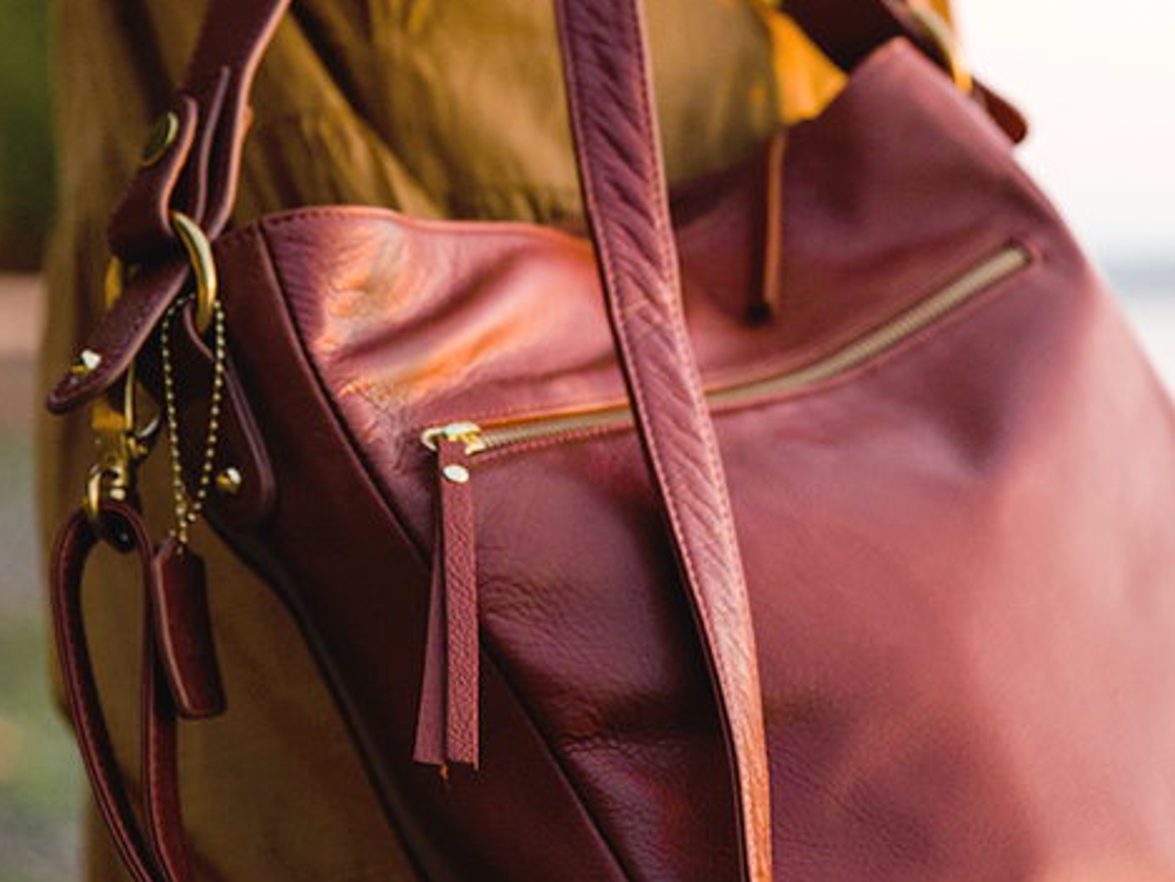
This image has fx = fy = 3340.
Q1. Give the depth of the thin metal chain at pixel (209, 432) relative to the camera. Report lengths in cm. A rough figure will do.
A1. 90 cm

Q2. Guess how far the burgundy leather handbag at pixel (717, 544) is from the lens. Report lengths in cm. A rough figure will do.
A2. 88 cm

